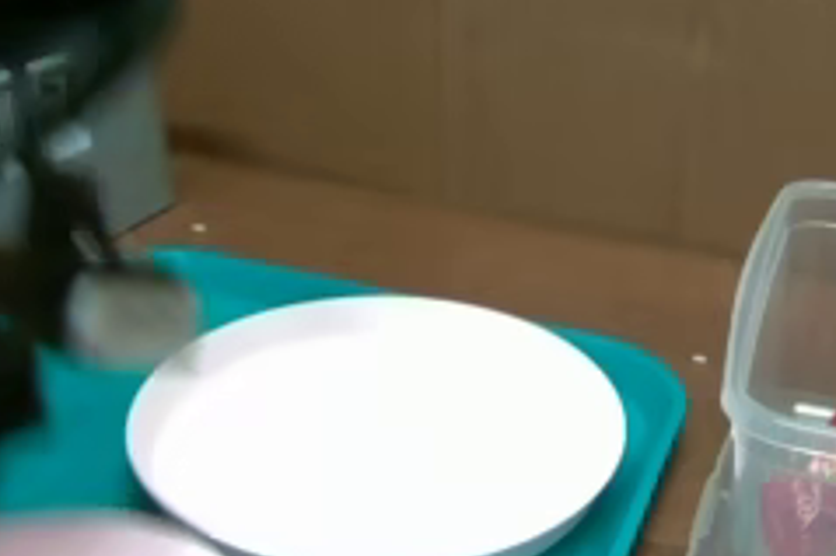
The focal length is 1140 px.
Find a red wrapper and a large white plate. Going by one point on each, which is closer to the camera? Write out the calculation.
Red wrapper: at (830, 501), depth ≈ 30.2 cm
Large white plate: at (372, 435), depth ≈ 44.4 cm
Compare the depths: 30.2 < 44.4
Closer: red wrapper
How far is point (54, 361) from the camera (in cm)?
48.8
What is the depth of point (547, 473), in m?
0.42
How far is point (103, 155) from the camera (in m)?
0.61
